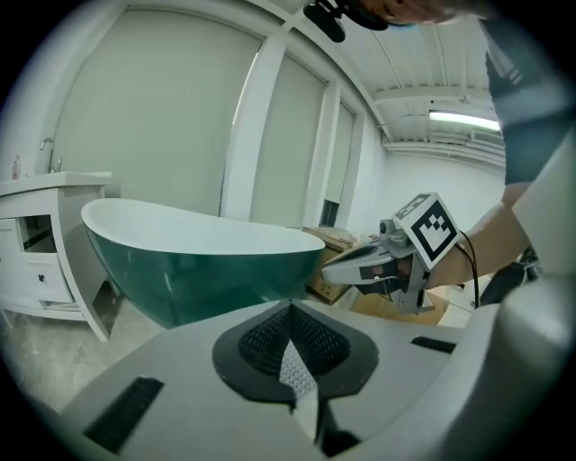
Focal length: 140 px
- Where along the depth axis is the point at (x=269, y=214), counting from the camera? Roughly is fine.
- It's about 1.4 m away.
- how far between the point at (x=324, y=205) and the point at (x=376, y=156)
Roughly is fine.
- About 1.8 m.
- Give the depth of the point at (x=207, y=302) relative to the camera. Roughly is fine.
- 0.4 m.
- From this vantage point, how far off is the point at (x=263, y=222)? Roughly is fine.
- The depth is 1.4 m.
- Which has the larger distance to the camera, the point at (x=215, y=185) or the point at (x=376, y=156)?
- The farther one is the point at (x=376, y=156).
- Which lies at a shorter distance from the camera: the point at (x=275, y=210) or the point at (x=324, y=205)?
- Closer: the point at (x=275, y=210)
